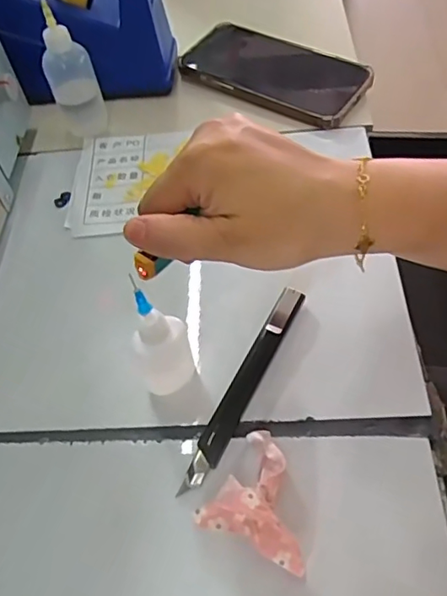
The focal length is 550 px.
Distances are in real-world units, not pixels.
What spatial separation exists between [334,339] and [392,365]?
1.47 inches

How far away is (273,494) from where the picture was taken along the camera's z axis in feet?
0.942

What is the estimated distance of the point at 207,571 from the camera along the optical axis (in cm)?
28.2

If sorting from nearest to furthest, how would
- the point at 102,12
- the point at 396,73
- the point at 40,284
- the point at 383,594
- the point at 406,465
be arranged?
the point at 383,594
the point at 406,465
the point at 40,284
the point at 102,12
the point at 396,73

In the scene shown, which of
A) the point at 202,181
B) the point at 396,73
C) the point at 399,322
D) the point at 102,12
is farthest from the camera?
the point at 396,73

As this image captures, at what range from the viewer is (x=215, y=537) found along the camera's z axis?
0.289 meters

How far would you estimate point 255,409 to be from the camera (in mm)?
323

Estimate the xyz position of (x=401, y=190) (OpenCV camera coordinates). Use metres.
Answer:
(0.083, -0.051, 0.259)

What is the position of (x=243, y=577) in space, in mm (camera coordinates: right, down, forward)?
(10, 139, 277)

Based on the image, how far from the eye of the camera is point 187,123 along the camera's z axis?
1.591 feet

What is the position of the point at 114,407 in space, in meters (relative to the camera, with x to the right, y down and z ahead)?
(-0.066, 0.066, 0.332)

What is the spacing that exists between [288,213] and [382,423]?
0.145 meters

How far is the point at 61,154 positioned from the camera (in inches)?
18.31

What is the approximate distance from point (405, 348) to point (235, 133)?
17.2cm

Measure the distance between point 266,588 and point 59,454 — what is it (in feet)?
0.443

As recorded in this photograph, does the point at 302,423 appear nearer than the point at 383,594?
No

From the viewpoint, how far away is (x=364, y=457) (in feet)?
1.000

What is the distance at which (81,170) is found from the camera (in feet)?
1.477

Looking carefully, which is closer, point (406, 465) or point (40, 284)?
point (406, 465)

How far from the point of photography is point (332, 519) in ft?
0.951

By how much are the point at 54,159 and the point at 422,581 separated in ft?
1.313

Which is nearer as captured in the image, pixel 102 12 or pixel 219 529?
pixel 219 529

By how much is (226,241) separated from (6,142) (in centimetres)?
28.2
